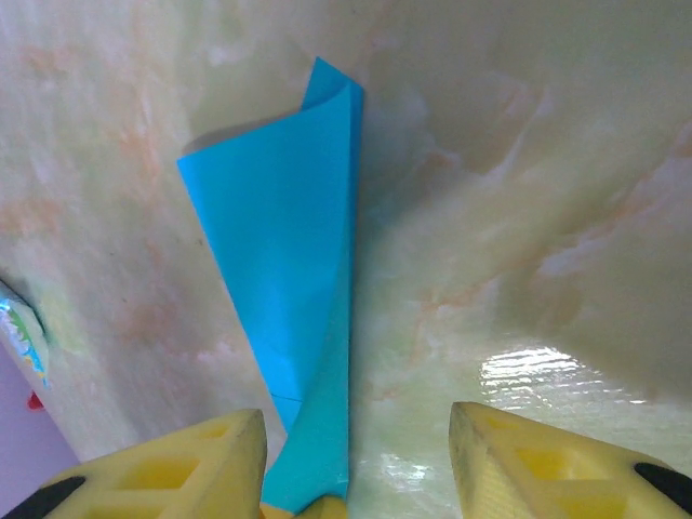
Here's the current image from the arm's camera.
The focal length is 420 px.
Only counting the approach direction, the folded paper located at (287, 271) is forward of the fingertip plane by 5.7 centimeters.
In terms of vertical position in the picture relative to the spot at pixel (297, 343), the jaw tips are further down.
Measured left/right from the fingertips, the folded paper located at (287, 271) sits 2.2 centimeters to the left.
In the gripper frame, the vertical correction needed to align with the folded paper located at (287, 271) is 1.0 centimeters up.
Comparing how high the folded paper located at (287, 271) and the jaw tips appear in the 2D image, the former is higher.
